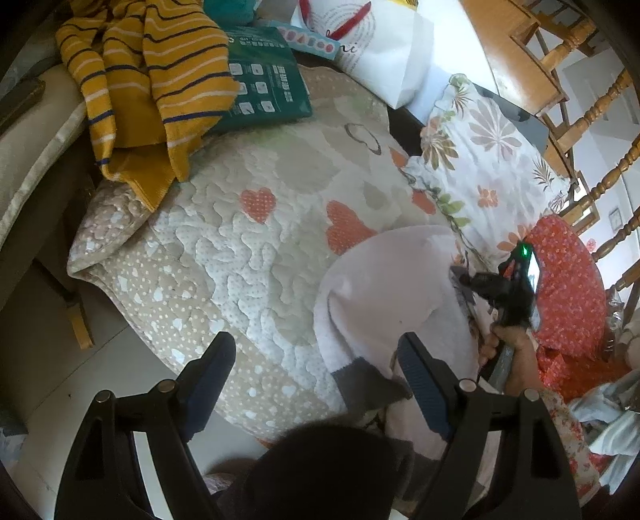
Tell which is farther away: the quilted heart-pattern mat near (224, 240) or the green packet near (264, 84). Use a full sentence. Of the quilted heart-pattern mat near (224, 240) and the green packet near (264, 84), the more distant from the viewpoint is the green packet.
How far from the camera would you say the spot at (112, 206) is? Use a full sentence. The depth at the spot at (112, 206) is 15.1 centimeters.
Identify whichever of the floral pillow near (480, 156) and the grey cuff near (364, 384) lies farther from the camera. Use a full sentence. As for the floral pillow near (480, 156) and the grey cuff near (364, 384), the farther away is the floral pillow.
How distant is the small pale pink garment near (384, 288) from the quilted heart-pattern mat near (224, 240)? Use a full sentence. The segment joining the quilted heart-pattern mat near (224, 240) and the small pale pink garment near (384, 288) has a length of 19.6 centimeters.
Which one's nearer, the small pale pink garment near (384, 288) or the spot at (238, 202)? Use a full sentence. Looking at the small pale pink garment near (384, 288) and the spot at (238, 202), what sits nearer the lens is the spot at (238, 202).
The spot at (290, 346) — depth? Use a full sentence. The spot at (290, 346) sits 21.4 centimeters from the camera.
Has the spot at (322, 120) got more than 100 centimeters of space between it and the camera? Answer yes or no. No
